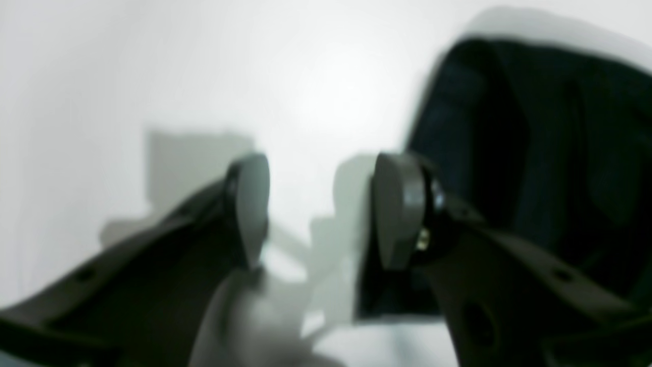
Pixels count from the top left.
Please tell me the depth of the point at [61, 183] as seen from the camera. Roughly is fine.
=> 0.13 m from the camera.
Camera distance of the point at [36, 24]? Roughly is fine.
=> I'd estimate 0.11 m.
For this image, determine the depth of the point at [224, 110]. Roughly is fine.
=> Estimated at 0.13 m.
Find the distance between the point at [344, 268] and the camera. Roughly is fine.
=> Roughly 0.15 m.
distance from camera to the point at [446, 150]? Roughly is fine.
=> It's about 0.14 m away.
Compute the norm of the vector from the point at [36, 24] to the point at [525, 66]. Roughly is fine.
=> roughly 0.23 m
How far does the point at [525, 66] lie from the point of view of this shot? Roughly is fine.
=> It's about 0.14 m away.
